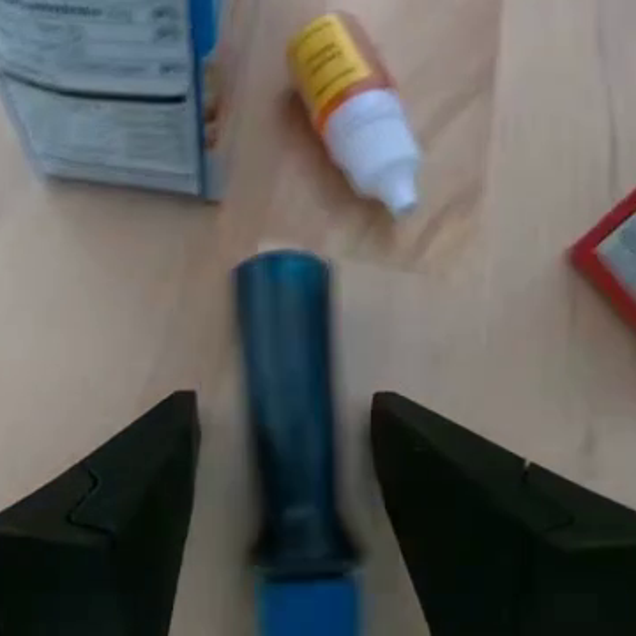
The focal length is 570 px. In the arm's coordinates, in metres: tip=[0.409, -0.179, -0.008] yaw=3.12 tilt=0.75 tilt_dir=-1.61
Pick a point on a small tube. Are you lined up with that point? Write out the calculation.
Small tube: pixel (345, 85)
Where the gripper would land if lowered straight down: (287, 422)
Error right in the image ≈ 0.011 m
Error up in the image ≈ 0.061 m
Image right, in the arm's axes = (cos(yaw), sin(yaw)) = (cos(3.12), sin(3.12)) = (-1.000, 0.022)
Image up, in the arm's axes = (-sin(yaw), cos(yaw)) = (-0.022, -1.000)
Move = error right × image right + error up × image up = 0.011 × (-1.000, 0.022) + 0.061 × (-0.022, -1.000) = (-0.012, -0.061) m
Target = tip + move = (0.409, -0.179) + (-0.012, -0.061) = (0.397, -0.240) m
Distance to move = √((-0.012)² + (-0.061)²) = 0.062 m
Lined up (within 0.02 m)? 0.062 ≥ 0.02, so no
